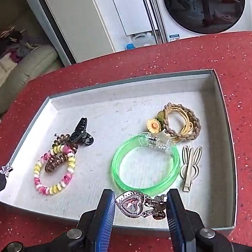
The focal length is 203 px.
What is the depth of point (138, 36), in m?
1.257
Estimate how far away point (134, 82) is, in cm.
29.3
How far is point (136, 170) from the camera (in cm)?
22.6
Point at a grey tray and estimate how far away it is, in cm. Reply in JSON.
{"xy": [226, 150], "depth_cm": 18.8}
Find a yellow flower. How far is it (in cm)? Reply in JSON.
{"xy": [153, 126], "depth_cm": 24.2}
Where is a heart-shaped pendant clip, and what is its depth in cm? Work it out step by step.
Location: (133, 204)
Edges: (139, 217), (143, 192)
Size in pixels = √((143 − 139)² + (217 − 192)²) = 25 px
Real size ≈ 1.6 cm
Depth = focal length × real size / size in pixels = 203 × 1.6 / 25 = 13.0 cm
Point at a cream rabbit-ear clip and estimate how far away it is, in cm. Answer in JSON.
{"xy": [190, 168], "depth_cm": 20.5}
